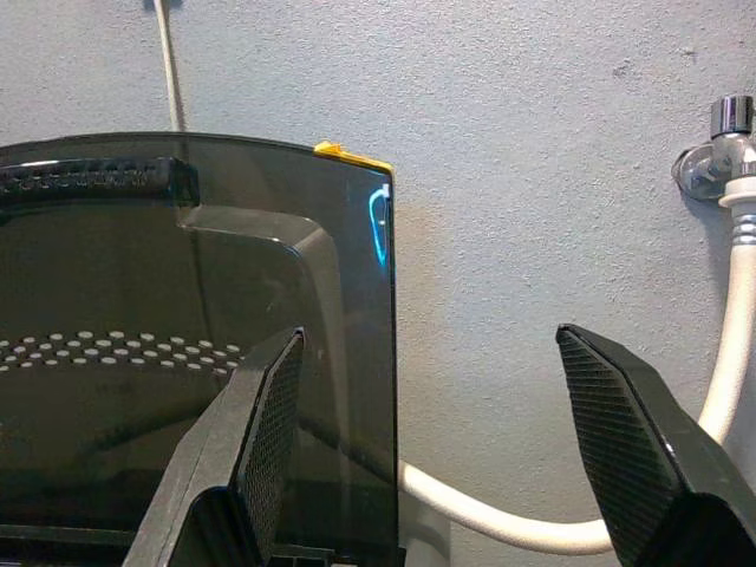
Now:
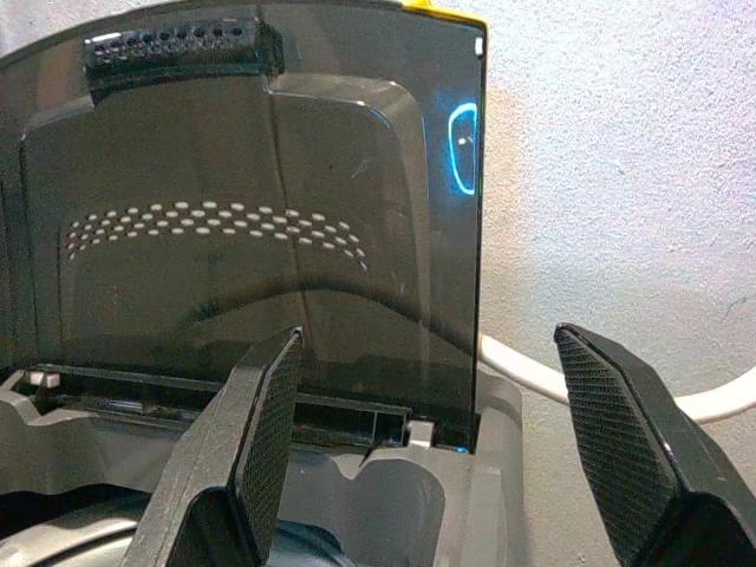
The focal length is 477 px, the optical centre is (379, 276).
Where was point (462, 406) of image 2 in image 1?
[386, 542]
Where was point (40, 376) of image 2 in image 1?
out of view
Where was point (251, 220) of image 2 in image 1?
[161, 350]
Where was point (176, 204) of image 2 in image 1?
[79, 334]
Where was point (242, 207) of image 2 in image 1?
[152, 337]
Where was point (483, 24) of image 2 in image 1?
[388, 170]
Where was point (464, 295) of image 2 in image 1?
[383, 427]
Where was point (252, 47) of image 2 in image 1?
[165, 183]
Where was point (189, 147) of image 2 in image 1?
[97, 275]
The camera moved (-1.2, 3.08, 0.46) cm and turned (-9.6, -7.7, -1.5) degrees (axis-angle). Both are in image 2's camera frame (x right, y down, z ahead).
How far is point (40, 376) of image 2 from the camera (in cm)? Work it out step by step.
In image 1: out of view, so can't triangulate
Depth ≈ 39.6 cm
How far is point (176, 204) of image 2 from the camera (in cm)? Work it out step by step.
In image 1: (79, 334)
Lens distortion: small
Corrected for the turn = (79, 334) rotated by (9.6, 7.7, 1.5) degrees = (163, 246)
Parallax in y = 246 - 204 = 42 px
Pixels from centre = 246 - 276 = -30 px
Depth = (focal length · move down - pixels from centre · move ahead) / parallax = (477 · 3.08 - (-30) · 0.46) / 42 = (1469.16 - (-13.8)) / 42 = 1482.96 / 42 = 35.3 cm
